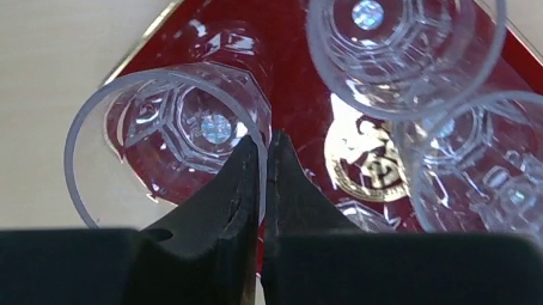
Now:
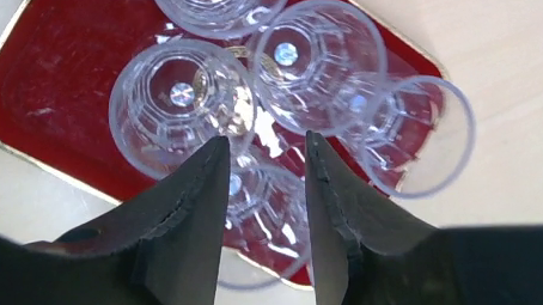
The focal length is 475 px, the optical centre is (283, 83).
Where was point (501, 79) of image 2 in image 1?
out of view
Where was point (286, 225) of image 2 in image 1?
out of view
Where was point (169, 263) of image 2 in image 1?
on the gripper
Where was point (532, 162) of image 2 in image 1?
out of view
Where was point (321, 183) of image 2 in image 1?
on the gripper
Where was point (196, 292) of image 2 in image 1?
on the gripper
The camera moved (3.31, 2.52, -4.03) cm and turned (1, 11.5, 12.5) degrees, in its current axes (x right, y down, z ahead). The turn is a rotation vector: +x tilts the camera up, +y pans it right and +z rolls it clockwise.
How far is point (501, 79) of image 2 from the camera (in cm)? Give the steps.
Match in image 1: out of view, so can't triangulate
Estimated depth ≈ 32.5 cm
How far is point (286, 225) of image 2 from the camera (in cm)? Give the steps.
Match in image 1: out of view, so can't triangulate
Estimated depth ≈ 28.9 cm
